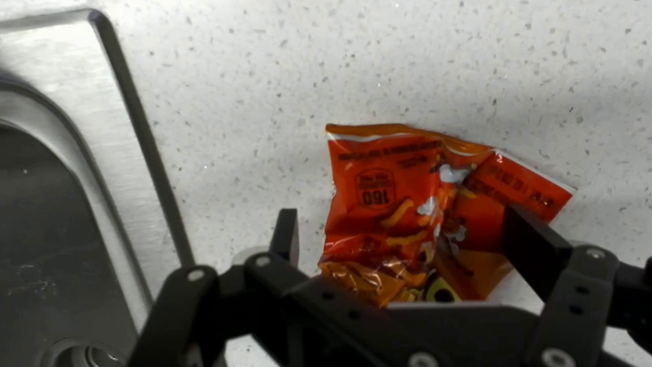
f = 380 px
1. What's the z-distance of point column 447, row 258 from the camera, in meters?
0.176 m.
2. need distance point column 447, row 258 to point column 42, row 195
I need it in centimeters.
34.4 cm.
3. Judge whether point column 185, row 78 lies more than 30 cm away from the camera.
No.
